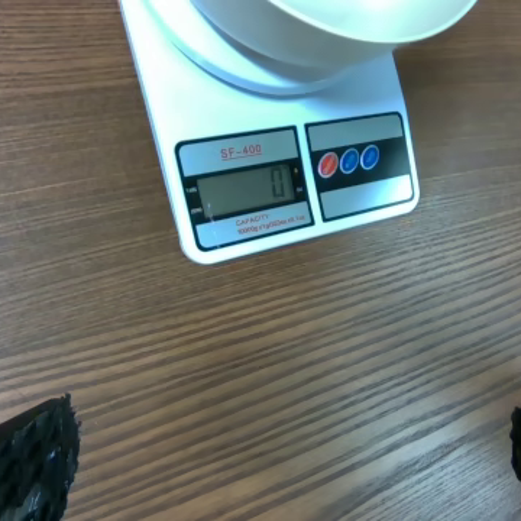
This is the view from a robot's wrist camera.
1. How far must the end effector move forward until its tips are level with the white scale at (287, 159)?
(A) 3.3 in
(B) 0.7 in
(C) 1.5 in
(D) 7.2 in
D
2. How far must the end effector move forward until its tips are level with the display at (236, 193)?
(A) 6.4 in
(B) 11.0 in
A
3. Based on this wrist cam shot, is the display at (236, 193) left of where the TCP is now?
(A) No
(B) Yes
B
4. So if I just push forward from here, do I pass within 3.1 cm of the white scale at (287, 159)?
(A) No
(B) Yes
B
